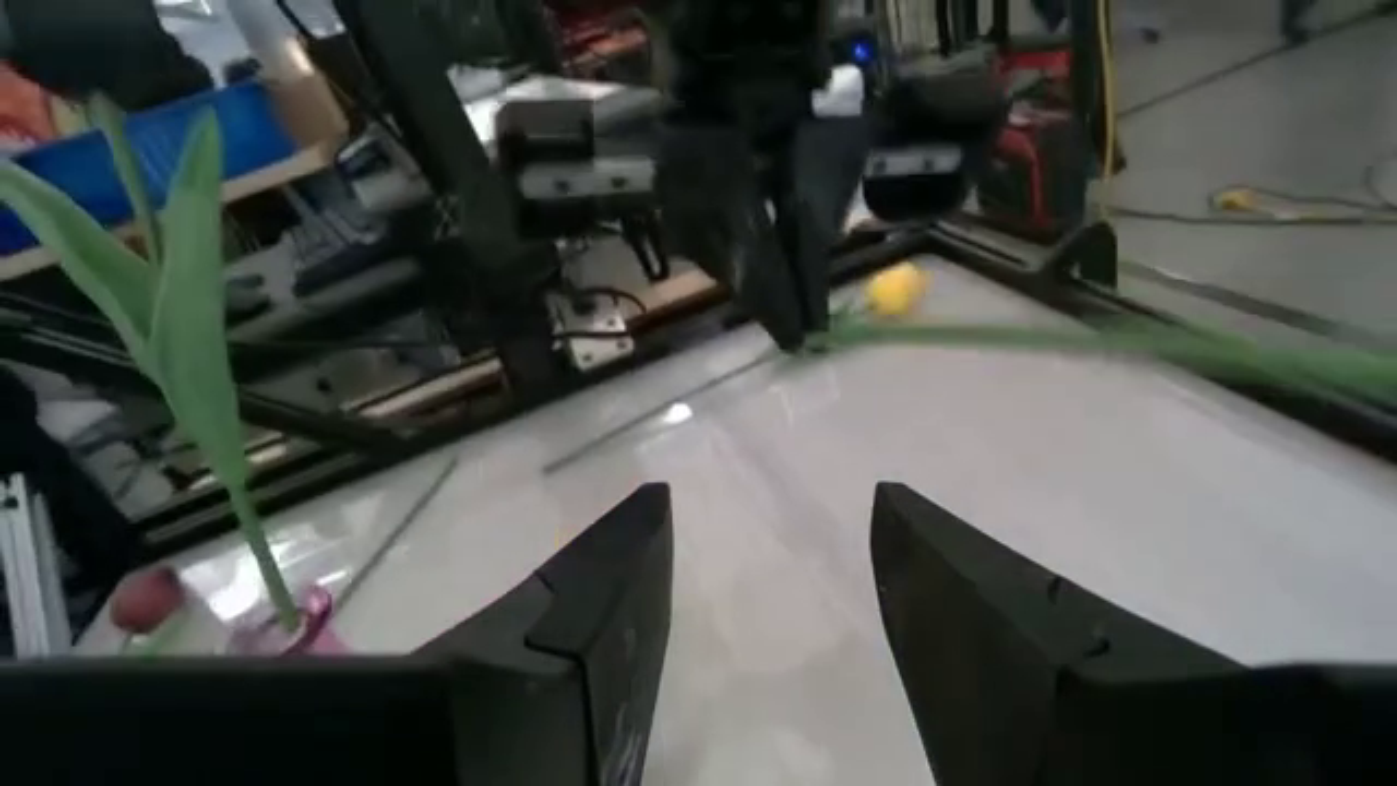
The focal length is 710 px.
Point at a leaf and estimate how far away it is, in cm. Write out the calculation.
Pixel: (114, 276)
Endpoints: (65, 274), (110, 236)
Size in the image = √((110 − 65)² + (274 − 236)²) = 59 px
Real size ≈ 1.6 cm
Depth = focal length × real size / size in the image = 710 × 1.6 / 59 = 19.3 cm
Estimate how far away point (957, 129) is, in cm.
26.9
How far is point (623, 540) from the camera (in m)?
0.082
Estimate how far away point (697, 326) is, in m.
0.646
